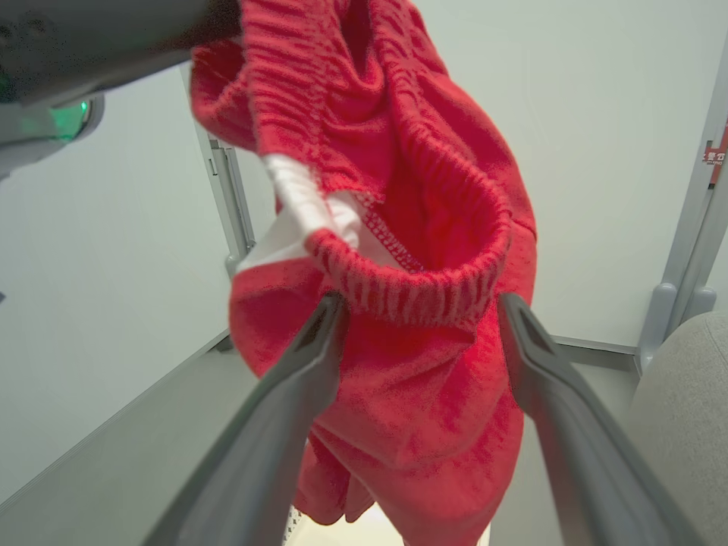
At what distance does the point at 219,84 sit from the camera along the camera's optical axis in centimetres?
9.9

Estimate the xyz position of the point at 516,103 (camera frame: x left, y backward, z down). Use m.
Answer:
(-0.272, -0.634, -0.305)

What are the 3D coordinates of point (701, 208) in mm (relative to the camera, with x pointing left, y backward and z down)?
(-595, -579, -114)

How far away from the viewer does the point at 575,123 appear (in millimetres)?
608

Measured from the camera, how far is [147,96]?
2.290 feet

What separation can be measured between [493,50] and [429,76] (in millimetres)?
641

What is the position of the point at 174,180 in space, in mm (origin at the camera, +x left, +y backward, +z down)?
(369, -770, -182)

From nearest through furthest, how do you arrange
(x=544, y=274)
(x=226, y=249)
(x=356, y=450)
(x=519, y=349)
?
(x=519, y=349) → (x=356, y=450) → (x=544, y=274) → (x=226, y=249)

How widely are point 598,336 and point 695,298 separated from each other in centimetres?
19.4

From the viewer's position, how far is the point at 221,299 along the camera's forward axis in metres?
0.918

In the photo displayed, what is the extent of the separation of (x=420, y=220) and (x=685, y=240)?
0.761 m

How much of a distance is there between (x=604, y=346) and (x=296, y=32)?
0.882 metres

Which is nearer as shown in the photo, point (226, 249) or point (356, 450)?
point (356, 450)

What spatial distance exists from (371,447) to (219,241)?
856 mm

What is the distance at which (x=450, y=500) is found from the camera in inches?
4.75

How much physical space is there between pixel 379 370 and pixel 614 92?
69.9 cm

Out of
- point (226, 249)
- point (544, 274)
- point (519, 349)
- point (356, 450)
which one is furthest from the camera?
point (226, 249)

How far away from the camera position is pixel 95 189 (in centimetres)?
64.7

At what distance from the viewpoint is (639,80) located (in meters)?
0.543

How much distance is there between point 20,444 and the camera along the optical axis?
0.598 meters

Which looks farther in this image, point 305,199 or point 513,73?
point 513,73

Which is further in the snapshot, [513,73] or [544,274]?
[544,274]

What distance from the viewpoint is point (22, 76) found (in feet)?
0.291
